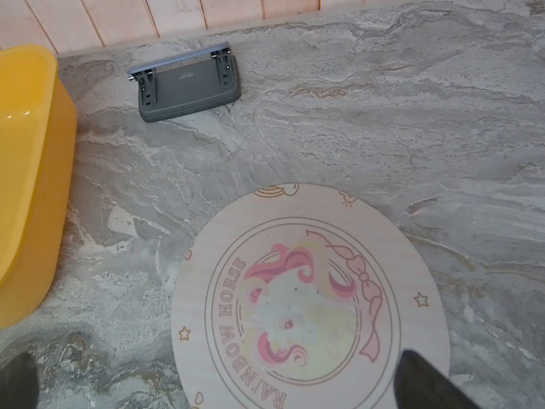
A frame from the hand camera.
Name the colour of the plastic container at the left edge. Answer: Yellow
How far does the grey hole punch @ 188,89 lie from the point of view of this shot? (Unit: centimeters) Answer: About 36.6cm
Between the grey hole punch @ 188,89 and the Rainbow Horse coaster @ 312,324, how far is it? (Unit: centimeters) Answer: About 23.0cm
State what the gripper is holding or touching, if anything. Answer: Nothing visible in its grasp
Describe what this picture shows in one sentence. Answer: A grey marble-patterned surface holds a round mat with a cartoon unicorn design, a grey hole punch and part of a yellow plastic container.
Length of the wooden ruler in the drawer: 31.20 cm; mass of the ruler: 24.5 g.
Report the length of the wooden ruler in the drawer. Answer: The wooden ruler in the drawer is 31.20 cm long.
Sanity check: how long is the grey hole punch @ 188,89 really? (Unit: centimeters) Answer: About 10.5cm
